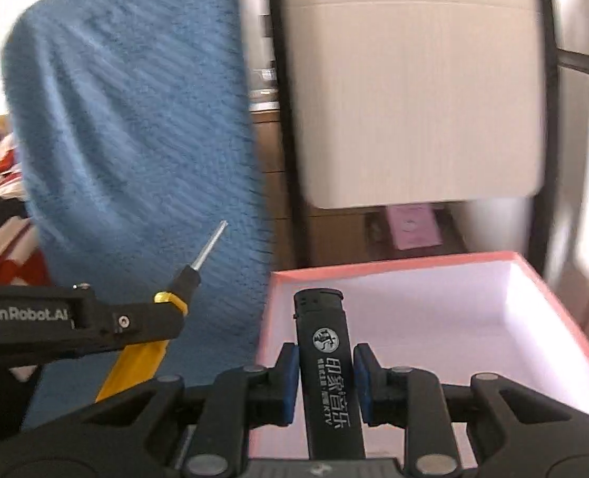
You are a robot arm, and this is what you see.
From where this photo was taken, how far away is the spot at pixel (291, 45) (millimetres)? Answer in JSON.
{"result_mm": 370}
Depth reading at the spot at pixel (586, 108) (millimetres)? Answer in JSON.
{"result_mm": 358}
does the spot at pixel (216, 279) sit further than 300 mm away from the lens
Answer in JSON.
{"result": true}
